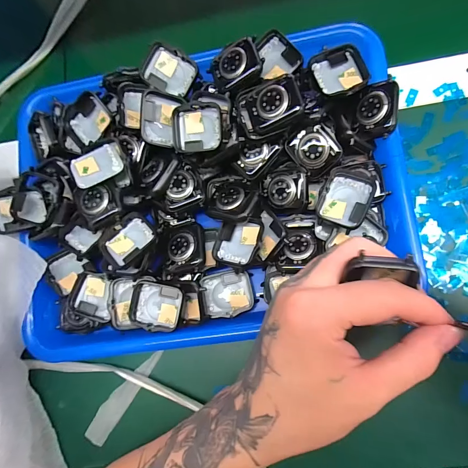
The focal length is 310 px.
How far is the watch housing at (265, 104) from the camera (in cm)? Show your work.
Edge pixels: (237, 120), (301, 96)
Actual size ≈ 5.3 cm
Size in the image = √((301 - 237)² + (120 - 96)²) = 68 px
Distance from the camera = focal length × actual size / size in the image = 310 × 5.3 / 68 = 24.2 cm
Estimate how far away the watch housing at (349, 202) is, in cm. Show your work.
Edge pixels: (360, 168), (339, 226)
Actual size ≈ 4.8 cm
Size in the image = √((360 - 339)² + (226 - 168)²) = 62 px
Distance from the camera = focal length × actual size / size in the image = 310 × 4.8 / 62 = 24.0 cm
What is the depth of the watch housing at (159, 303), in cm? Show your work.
Edge pixels: (130, 306), (181, 306)
Actual size ≈ 4.3 cm
Size in the image = 181 - 130 = 51 px
Distance from the camera = focal length × actual size / size in the image = 310 × 4.3 / 51 = 26.1 cm
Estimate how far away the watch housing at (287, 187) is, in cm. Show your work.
Edge pixels: (263, 190), (307, 190)
Actual size ≈ 3.7 cm
Size in the image = 307 - 263 = 44 px
Distance from the camera = focal length × actual size / size in the image = 310 × 3.7 / 44 = 26.1 cm
